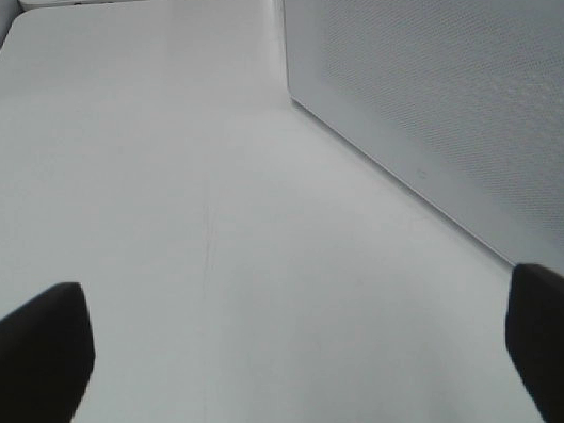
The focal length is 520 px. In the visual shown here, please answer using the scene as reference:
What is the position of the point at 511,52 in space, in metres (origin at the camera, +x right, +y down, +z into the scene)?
(0.128, -0.089, 0.286)

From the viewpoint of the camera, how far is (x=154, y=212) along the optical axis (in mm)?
465

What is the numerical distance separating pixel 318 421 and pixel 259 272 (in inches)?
4.70

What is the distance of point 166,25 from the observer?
0.637m

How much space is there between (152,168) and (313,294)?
20.0cm

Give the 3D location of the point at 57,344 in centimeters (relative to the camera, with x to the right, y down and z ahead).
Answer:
(-4.4, 2.6, 10.8)

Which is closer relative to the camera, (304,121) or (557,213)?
(557,213)

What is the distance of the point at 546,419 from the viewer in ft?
0.357

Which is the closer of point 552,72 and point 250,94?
point 552,72

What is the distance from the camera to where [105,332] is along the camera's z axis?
0.400 metres

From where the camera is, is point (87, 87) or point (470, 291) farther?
point (87, 87)

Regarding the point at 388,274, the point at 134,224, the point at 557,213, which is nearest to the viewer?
the point at 557,213

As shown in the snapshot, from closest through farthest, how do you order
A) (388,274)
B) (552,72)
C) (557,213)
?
(552,72) → (557,213) → (388,274)

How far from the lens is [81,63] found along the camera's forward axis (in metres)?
0.601

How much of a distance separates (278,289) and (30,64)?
0.413m

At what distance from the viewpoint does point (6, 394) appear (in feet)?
0.304

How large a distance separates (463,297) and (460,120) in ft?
0.441

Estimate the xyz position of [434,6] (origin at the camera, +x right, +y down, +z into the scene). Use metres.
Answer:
(0.093, -0.124, 0.312)

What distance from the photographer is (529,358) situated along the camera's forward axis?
0.370ft

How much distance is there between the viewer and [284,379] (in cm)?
36.9

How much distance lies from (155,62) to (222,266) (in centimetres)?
28.7

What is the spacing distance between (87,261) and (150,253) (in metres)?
0.051

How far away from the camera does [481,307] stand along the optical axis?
15.30 inches
